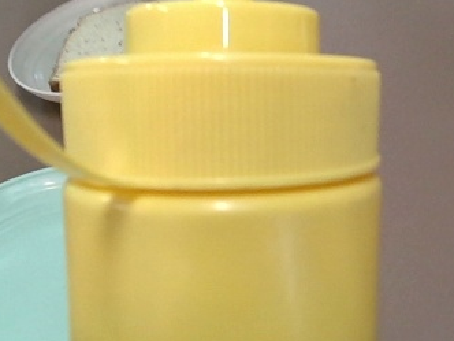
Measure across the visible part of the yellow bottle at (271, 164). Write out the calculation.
Physical span ≈ 4.6 cm
Endpoints: (98, 167), (377, 163)
Span in pixels = sqrt((377 - 98)^2 + (167 - 163)^2) = 279 px
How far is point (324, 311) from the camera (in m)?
0.09
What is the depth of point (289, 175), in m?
0.08
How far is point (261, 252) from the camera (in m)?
0.08
